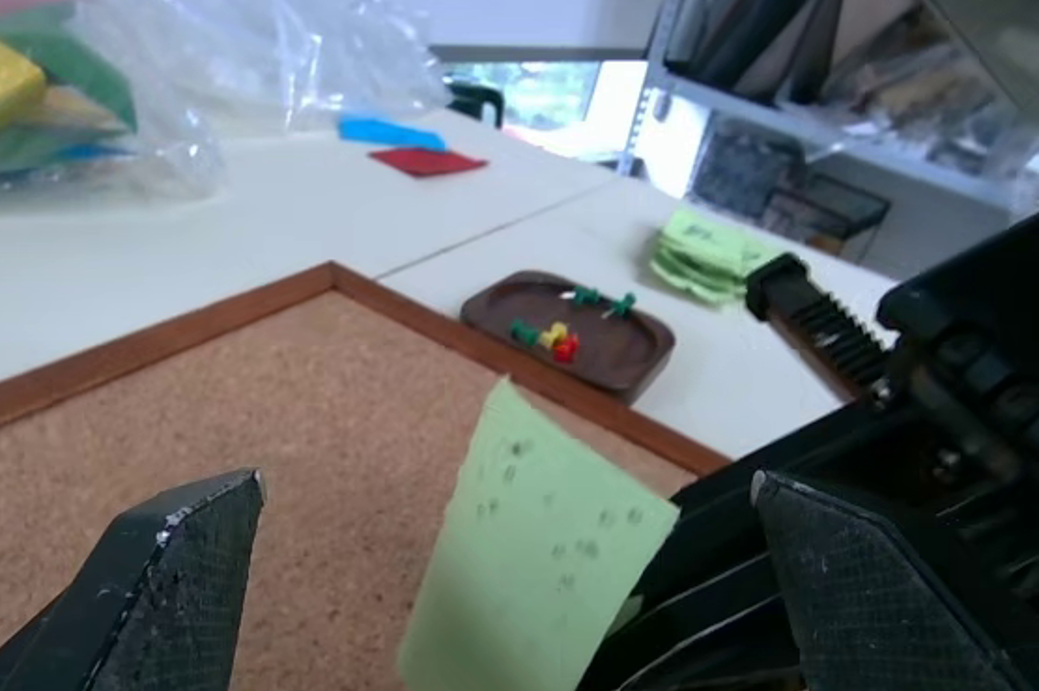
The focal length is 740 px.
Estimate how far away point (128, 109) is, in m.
0.359
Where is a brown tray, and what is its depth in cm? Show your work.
Position in the image: (621, 355)
Edge pixels: (489, 287), (661, 369)
Span in pixels = sqrt((661 - 489)^2 + (369 - 287)^2) = 191 px
Physical span: about 8.8 cm
Distance from the camera = focal length * physical span / span in pixels = 740 * 8.8 / 191 = 34.1 cm
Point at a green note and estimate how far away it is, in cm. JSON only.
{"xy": [550, 533], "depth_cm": 10.5}
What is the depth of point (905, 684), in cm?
7.1
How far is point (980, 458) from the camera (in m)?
0.111
